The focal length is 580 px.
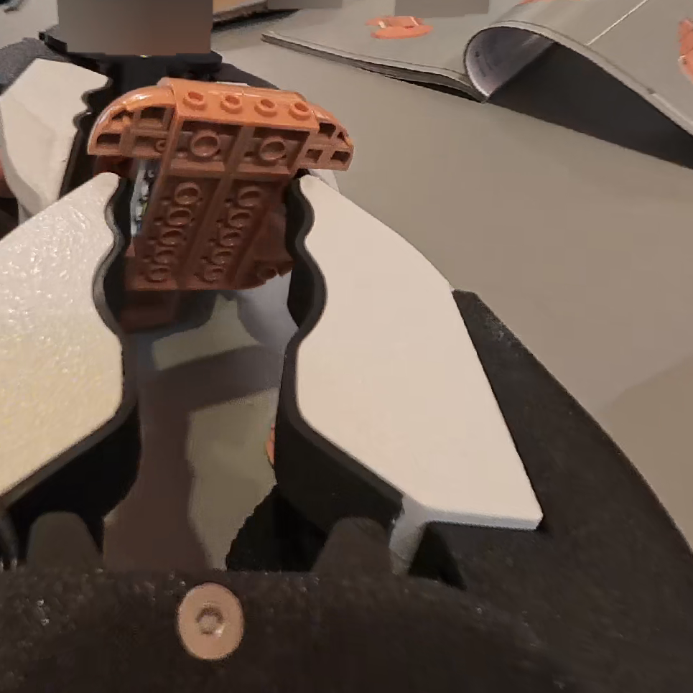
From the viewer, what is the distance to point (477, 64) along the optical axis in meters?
0.334

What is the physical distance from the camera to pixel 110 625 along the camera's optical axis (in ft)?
0.172

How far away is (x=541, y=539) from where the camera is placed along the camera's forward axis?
0.239 ft

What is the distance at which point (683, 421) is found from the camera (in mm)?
231

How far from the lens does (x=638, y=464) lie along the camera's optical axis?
0.224 m

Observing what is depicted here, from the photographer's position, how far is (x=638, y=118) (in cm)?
32.0

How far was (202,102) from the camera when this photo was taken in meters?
0.105

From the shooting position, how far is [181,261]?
13.8 cm

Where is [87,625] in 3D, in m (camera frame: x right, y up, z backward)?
(-0.023, -0.023, -0.052)

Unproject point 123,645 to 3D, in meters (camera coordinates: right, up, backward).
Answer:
(-0.019, -0.024, -0.052)

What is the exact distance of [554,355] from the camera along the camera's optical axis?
0.247 meters

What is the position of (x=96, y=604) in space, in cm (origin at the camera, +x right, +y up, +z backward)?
(-2.3, -2.2, -5.3)
